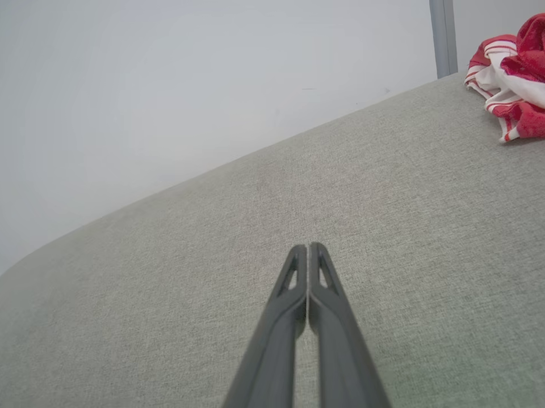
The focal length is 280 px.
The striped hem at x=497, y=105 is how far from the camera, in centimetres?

22.6 centimetres

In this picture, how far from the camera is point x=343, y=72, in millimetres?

545 millimetres

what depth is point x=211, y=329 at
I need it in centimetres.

20.7 centimetres

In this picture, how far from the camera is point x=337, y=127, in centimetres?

37.2 centimetres

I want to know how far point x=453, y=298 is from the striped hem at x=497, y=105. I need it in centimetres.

18.7 centimetres

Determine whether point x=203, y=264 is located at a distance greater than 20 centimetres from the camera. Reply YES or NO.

YES

